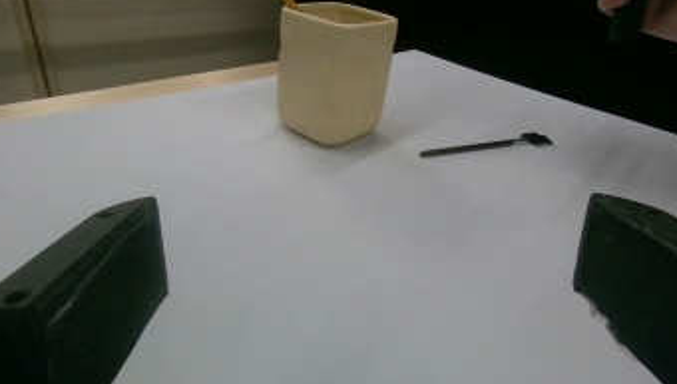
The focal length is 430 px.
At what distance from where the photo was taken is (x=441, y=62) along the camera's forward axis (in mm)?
687

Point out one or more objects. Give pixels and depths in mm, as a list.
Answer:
- cream square cup (335, 70): 347 mm
- black brush (484, 146): 431 mm

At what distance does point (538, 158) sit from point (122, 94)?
1.501ft

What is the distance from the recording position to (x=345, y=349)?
8.43 inches

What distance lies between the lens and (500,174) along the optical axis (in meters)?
0.39

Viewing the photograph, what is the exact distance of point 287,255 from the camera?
265mm

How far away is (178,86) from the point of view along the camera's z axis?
20.74 inches

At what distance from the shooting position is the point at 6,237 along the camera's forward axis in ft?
0.81

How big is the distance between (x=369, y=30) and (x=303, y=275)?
20.6 cm

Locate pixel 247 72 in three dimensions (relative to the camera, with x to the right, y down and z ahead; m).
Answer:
(-0.128, -0.168, 0.599)

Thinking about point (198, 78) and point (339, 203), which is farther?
point (198, 78)

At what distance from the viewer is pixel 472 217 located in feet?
1.07

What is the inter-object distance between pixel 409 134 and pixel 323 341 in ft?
0.89

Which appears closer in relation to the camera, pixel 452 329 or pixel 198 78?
pixel 452 329

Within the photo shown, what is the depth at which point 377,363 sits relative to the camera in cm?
20.9

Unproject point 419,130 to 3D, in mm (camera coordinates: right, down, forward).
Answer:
(84, -65, 451)

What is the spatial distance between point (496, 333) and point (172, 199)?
222 mm

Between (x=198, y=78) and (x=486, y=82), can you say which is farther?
(x=486, y=82)
